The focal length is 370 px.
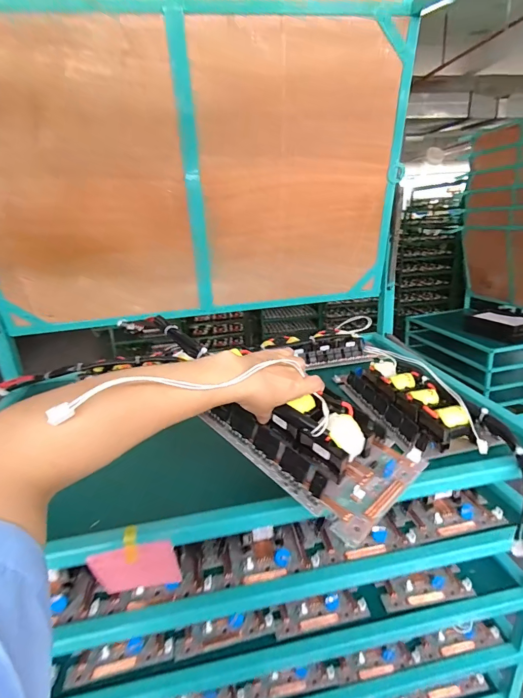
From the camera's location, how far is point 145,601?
17.75 inches

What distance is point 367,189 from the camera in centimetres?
78.5

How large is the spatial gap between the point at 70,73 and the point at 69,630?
79.0 cm

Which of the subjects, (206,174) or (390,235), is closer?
(206,174)

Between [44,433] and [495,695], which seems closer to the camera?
[44,433]

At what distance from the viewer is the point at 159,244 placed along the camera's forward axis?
75.3cm

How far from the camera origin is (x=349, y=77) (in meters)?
0.679

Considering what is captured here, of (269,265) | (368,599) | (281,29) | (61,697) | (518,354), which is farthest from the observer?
(518,354)

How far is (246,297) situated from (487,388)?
182.3cm

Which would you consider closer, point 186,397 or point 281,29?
point 186,397

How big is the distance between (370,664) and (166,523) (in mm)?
443

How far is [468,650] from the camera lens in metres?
0.589

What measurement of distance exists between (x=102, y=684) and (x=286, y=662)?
0.784 feet

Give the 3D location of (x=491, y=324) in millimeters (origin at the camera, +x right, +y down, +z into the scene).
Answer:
(1420, -149, 2302)

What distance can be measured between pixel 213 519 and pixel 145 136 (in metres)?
0.629

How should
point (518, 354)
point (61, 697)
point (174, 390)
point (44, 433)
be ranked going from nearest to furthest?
point (44, 433), point (174, 390), point (61, 697), point (518, 354)

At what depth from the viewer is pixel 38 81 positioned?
604 millimetres

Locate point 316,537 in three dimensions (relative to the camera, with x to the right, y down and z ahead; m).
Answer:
(0.077, 0.264, 0.522)

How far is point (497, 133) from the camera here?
221.7 centimetres

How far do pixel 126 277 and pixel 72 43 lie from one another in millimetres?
373

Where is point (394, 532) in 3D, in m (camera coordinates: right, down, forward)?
(0.187, 0.259, 0.525)

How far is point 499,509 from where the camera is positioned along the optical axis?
0.539 metres

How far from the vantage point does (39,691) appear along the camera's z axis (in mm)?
186
